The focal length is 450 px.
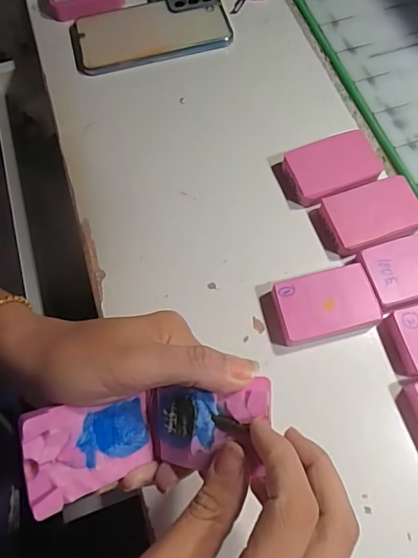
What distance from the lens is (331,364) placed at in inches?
12.48

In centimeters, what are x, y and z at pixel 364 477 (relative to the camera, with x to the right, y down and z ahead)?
(9.9, 12.4, 29.4)

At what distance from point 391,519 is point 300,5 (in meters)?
0.45

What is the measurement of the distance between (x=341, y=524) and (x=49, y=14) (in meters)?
0.49

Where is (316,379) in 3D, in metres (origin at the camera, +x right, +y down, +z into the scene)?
(0.074, 0.068, 0.313)

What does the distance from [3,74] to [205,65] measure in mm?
245

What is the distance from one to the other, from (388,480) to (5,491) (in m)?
0.24

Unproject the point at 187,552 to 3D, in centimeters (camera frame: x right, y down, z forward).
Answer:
(-0.8, 10.9, 19.4)

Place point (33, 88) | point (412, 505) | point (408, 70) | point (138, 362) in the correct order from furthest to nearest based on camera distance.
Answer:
point (33, 88), point (408, 70), point (412, 505), point (138, 362)

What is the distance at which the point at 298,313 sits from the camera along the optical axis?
309 mm

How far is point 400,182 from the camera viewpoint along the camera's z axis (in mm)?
338

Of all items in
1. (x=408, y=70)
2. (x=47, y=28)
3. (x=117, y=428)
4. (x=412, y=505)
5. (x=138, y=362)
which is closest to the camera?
(x=138, y=362)

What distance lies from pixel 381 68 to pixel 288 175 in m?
0.15

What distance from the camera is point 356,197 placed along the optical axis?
33.5 cm

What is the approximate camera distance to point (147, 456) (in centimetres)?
25.4

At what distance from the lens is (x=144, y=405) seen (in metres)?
0.26

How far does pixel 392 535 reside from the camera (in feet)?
0.93

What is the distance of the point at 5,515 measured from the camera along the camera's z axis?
309 millimetres

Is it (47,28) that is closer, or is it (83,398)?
(83,398)

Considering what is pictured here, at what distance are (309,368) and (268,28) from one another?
33.5 cm

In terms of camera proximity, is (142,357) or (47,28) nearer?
(142,357)

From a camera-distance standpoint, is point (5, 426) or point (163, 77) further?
point (163, 77)

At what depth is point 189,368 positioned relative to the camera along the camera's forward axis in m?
0.22
